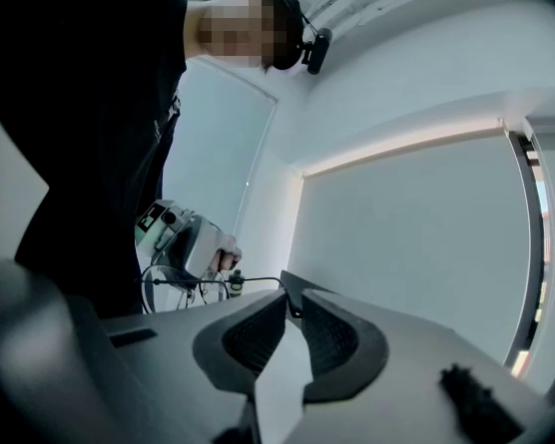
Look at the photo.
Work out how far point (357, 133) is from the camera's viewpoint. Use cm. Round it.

about 58 centimeters

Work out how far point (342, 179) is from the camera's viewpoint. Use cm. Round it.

about 76 centimeters

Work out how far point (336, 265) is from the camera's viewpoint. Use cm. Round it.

about 67 centimeters

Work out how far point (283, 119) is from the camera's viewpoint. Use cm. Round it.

about 102 centimeters

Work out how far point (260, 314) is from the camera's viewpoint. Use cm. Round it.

about 8 centimeters

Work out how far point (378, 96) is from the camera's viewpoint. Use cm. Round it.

about 50 centimeters

